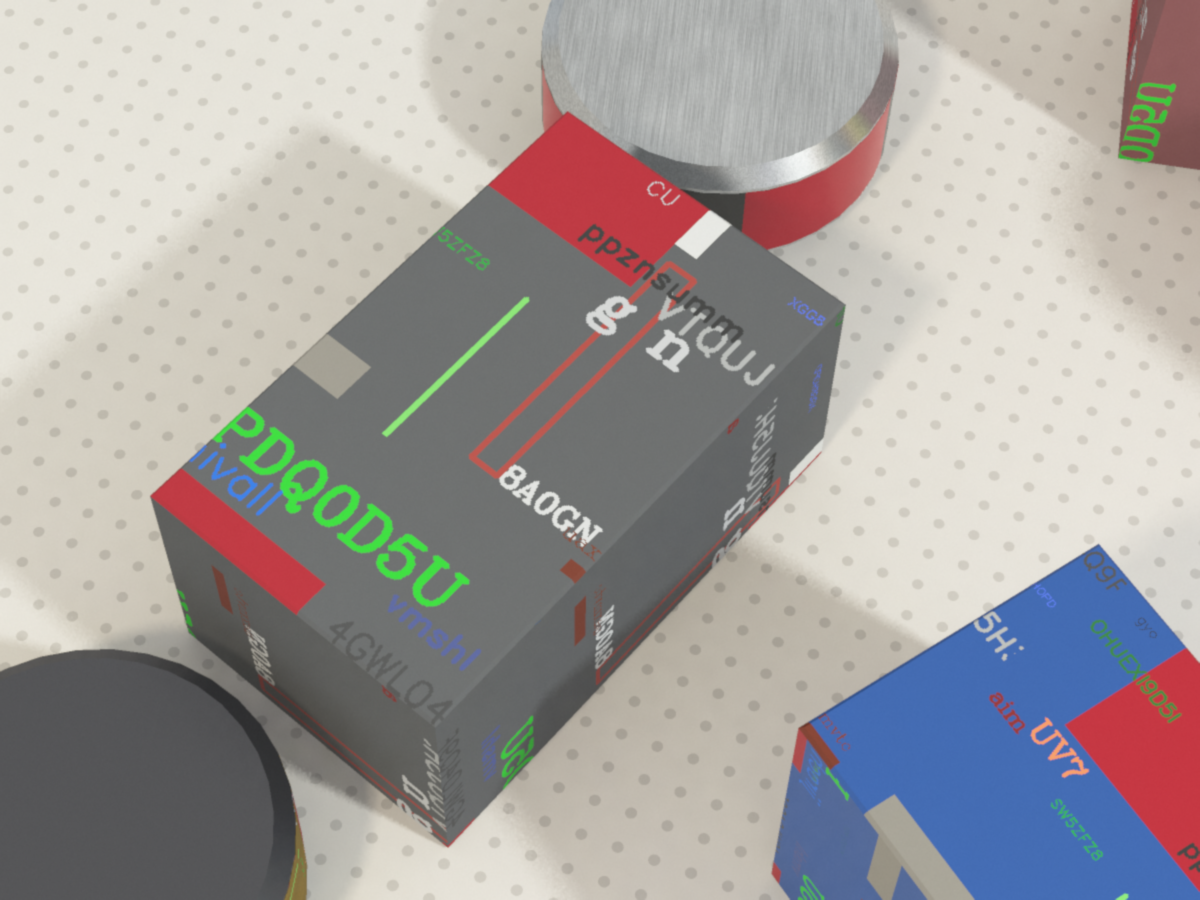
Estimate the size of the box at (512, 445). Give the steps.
Actual span: about 14.1 cm
Edges: (271, 701), (724, 221)
Apparent span = sqrt((724 - 271)^2 + (701 - 221)^2) = 660 px
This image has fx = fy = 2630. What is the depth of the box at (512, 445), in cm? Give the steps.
Depth = focal length * actual span / apparent span = 2630 * 14.1 / 660 = 56.2 cm
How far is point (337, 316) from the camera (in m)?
0.621
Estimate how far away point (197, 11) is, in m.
0.667
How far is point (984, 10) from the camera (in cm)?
67.0
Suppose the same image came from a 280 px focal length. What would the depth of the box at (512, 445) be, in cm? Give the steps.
Depth = focal length * actual span / apparent span = 280 * 14.1 / 660 = 6.0 cm
